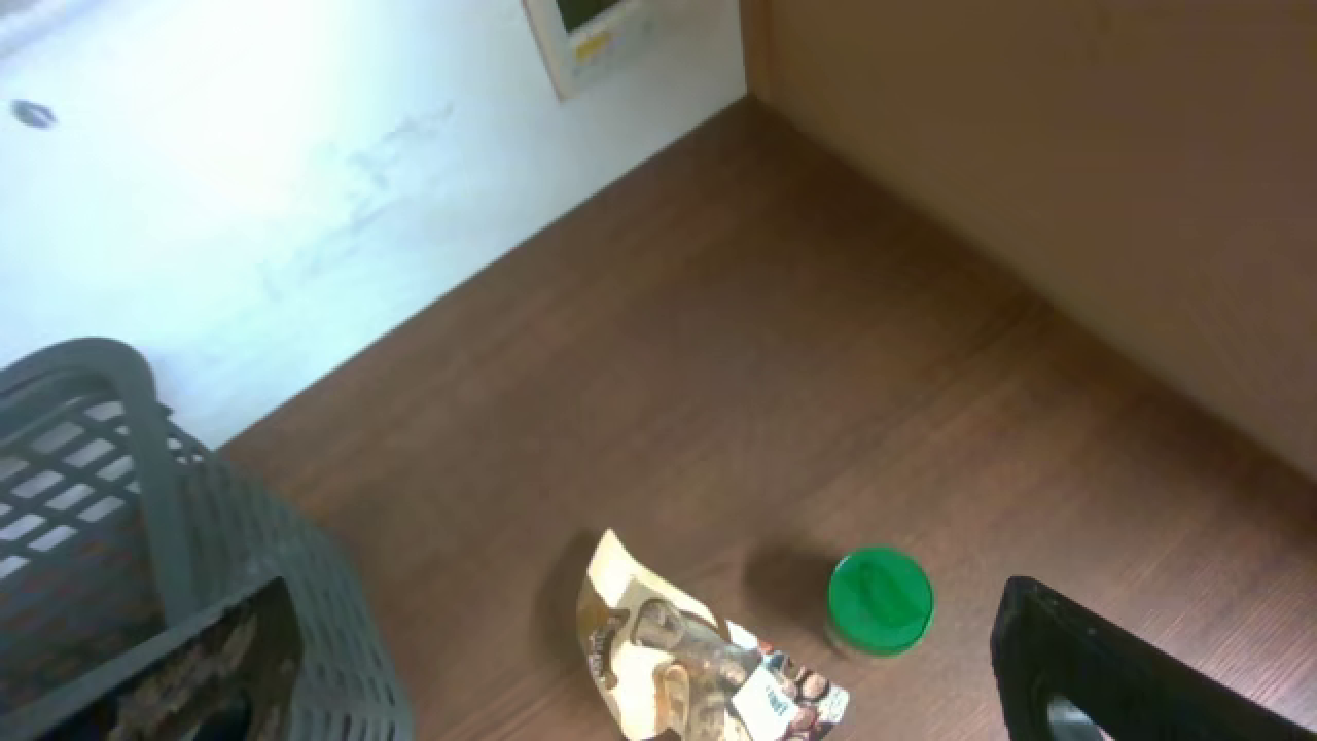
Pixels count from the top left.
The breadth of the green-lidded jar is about 6.5 cm.
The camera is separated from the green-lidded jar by 42.8 cm.
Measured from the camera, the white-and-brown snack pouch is 46.0 cm away.
